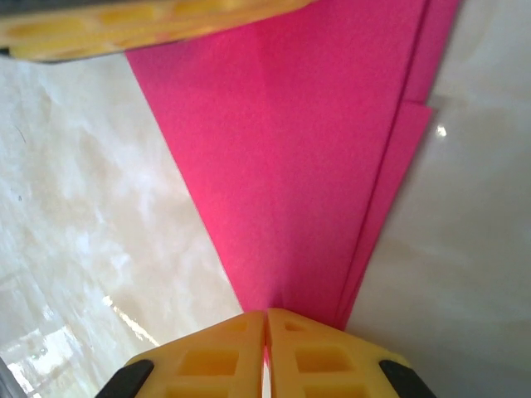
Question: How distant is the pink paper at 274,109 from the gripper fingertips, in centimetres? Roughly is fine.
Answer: around 6 centimetres

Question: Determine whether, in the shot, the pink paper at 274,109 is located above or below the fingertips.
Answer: above

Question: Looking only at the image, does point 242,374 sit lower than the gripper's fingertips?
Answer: yes

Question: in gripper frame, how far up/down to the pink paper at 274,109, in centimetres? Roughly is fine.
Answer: up 6 centimetres

